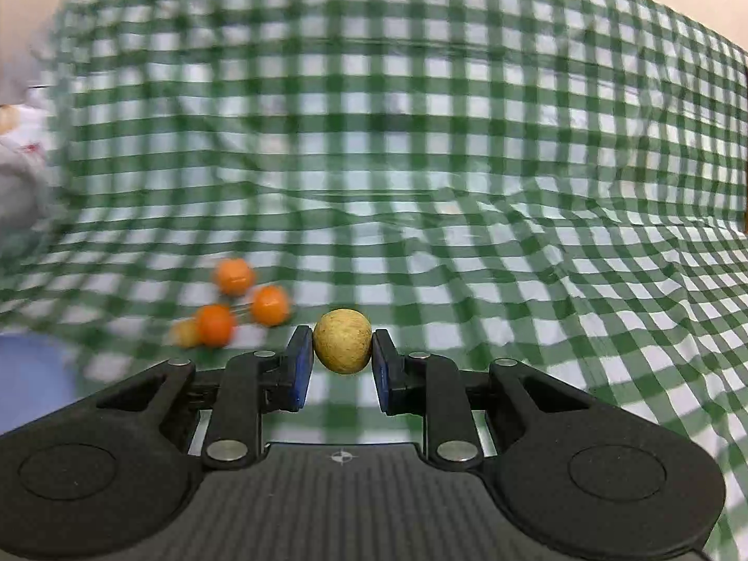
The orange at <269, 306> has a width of 36 millimeters.
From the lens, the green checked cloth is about 546 millimeters away.
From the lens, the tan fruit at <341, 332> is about 127 millimeters away.
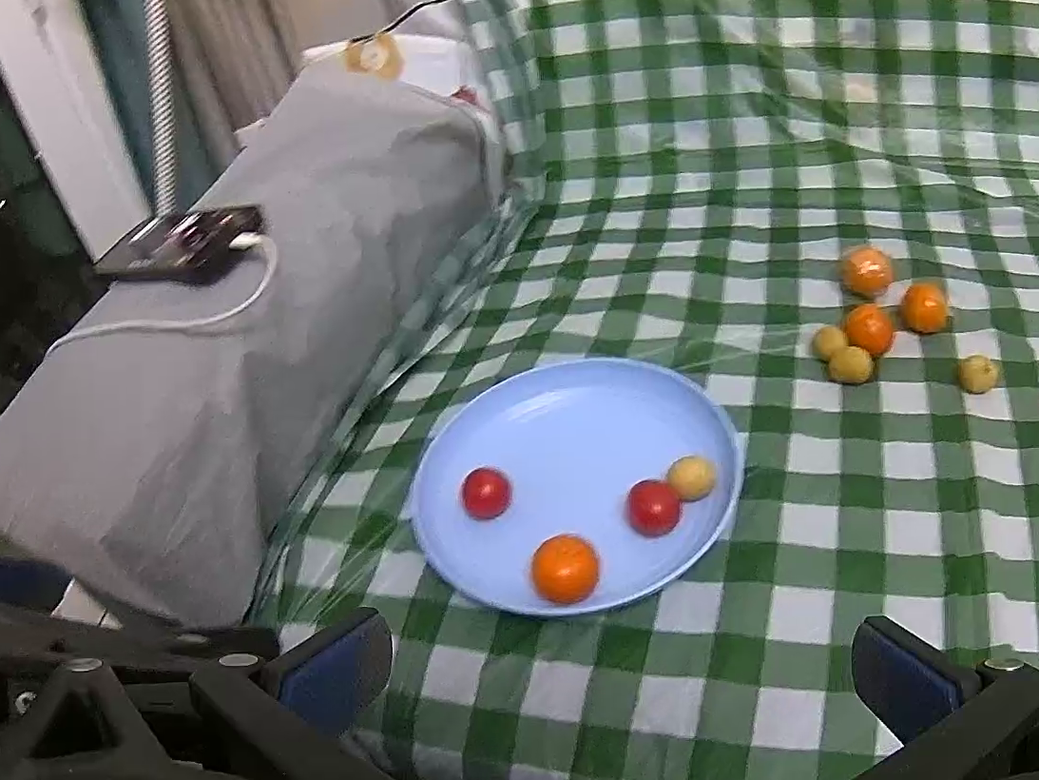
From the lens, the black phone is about 418 millimeters away.
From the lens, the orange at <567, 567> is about 368 millimeters away.
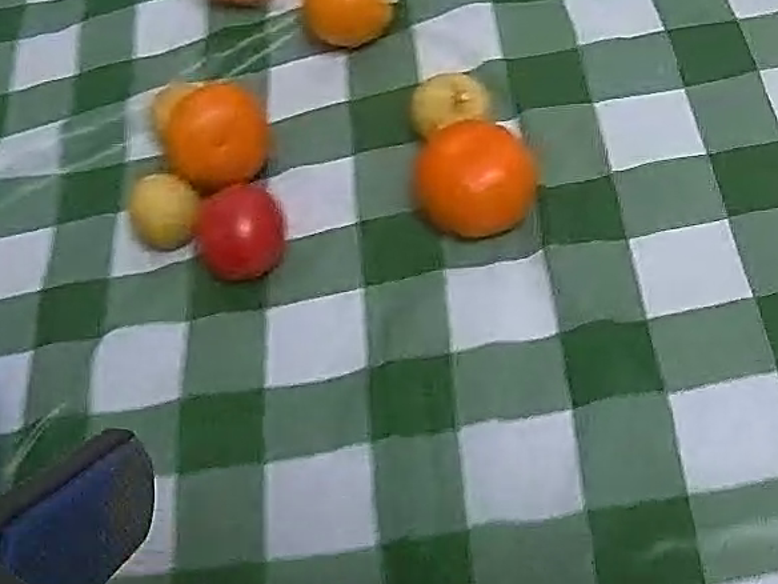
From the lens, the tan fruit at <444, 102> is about 332 millimeters away.
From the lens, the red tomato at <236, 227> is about 315 millimeters away.
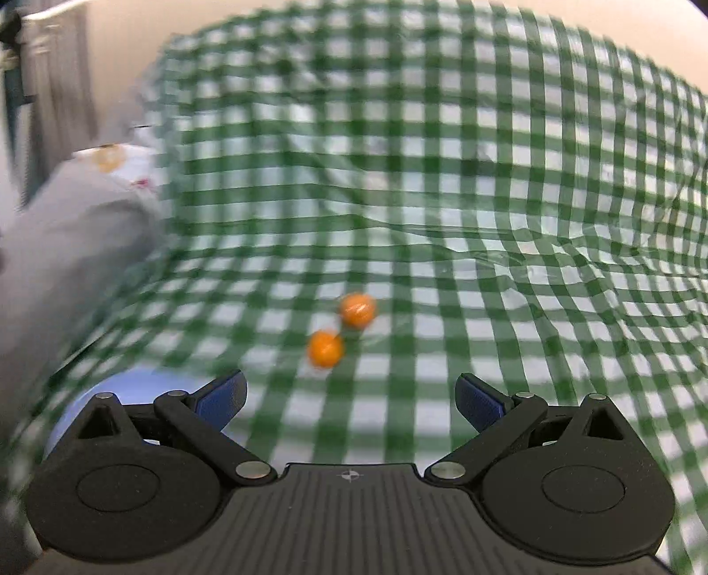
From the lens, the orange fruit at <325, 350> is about 327 millimeters away.
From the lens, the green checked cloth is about 476 millimeters away.
